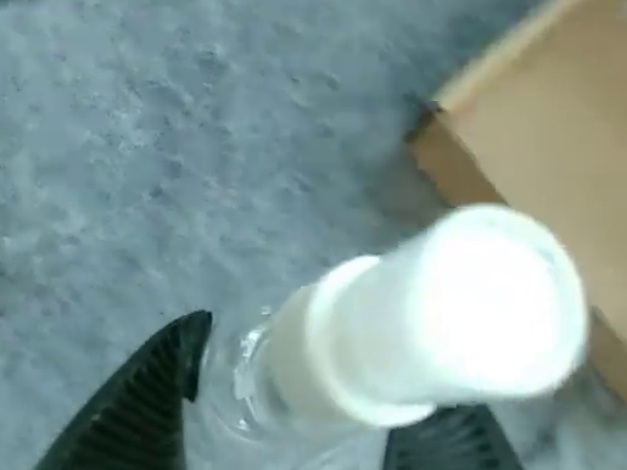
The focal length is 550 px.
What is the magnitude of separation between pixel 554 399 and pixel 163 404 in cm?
15.8

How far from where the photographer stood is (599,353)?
0.188m

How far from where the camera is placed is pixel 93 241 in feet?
0.613

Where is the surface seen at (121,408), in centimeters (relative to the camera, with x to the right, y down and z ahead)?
(-3.2, 2.9, 9.1)

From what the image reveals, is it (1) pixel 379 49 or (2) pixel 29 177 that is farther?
(1) pixel 379 49

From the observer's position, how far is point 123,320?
0.185 metres

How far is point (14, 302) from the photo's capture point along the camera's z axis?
0.182 m

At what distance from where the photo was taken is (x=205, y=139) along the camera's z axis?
0.196 m

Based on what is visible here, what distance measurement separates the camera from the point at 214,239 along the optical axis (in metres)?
0.192

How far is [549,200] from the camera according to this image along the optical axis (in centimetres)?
20.9

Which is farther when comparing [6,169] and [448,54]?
[448,54]

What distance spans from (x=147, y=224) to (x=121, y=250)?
0.040 feet

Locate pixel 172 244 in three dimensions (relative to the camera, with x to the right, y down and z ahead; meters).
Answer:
(-0.049, 0.003, 0.190)

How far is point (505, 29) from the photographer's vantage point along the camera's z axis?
21.6 cm

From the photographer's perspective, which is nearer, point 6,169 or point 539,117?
point 6,169

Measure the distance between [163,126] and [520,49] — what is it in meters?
0.122

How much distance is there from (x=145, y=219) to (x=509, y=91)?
0.145m

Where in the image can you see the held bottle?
(448, 313)
